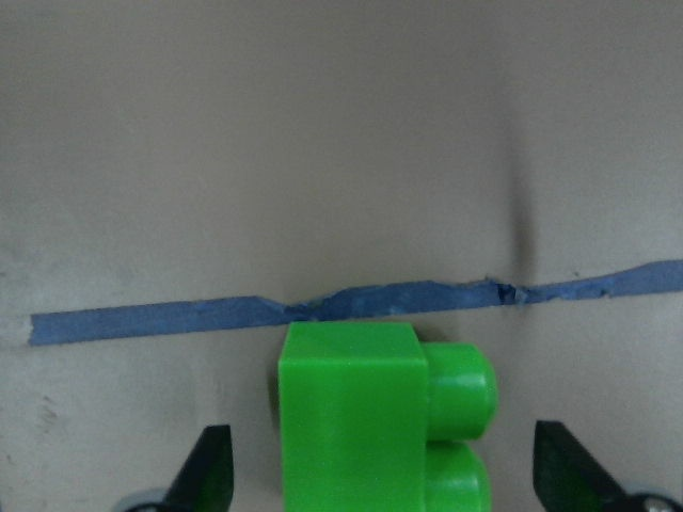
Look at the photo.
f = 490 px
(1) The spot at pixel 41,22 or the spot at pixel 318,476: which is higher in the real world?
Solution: The spot at pixel 318,476.
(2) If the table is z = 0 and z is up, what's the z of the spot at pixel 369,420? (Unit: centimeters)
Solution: Around 3.1 cm.
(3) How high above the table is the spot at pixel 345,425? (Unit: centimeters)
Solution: Around 3.1 cm.
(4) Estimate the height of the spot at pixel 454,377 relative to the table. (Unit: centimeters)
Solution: Around 2.3 cm.
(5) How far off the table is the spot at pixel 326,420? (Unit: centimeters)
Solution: Around 3.1 cm.
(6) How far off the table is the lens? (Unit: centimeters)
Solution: Around 14.8 cm.
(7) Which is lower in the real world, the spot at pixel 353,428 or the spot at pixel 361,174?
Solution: The spot at pixel 361,174.
